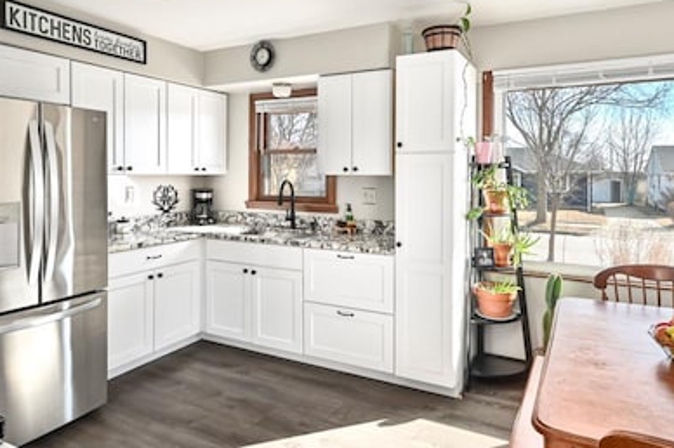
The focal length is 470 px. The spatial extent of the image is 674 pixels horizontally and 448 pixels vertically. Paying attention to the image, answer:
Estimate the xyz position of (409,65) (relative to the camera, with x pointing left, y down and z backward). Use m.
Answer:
(-0.46, -1.03, -2.92)

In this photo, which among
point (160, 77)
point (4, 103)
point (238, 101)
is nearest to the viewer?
point (4, 103)

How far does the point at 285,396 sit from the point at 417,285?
1.05 metres

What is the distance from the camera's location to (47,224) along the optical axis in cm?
251

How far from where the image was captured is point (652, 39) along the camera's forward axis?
2.74 meters

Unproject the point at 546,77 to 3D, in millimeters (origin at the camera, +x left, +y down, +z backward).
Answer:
(-1413, -997, -3044)

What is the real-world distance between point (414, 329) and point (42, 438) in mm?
2096

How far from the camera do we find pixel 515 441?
5.36ft

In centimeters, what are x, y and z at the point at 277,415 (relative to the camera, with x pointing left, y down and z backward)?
(33, 105, -278)

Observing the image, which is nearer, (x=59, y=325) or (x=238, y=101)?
(x=59, y=325)

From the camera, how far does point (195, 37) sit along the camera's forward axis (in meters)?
3.59

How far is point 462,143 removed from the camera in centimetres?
297

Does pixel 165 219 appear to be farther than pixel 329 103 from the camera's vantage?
Yes

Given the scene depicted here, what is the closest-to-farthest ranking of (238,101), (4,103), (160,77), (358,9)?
1. (4,103)
2. (358,9)
3. (160,77)
4. (238,101)

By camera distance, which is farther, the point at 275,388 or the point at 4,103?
the point at 275,388

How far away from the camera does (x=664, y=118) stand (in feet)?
9.29

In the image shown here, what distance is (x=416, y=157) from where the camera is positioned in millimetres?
2968

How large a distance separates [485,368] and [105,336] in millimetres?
2397

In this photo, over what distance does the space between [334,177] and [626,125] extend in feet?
6.95

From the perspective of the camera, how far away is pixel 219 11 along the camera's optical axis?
9.85ft

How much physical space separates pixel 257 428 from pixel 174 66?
9.03ft

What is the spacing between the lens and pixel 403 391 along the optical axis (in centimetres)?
309

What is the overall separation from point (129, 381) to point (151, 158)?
158cm
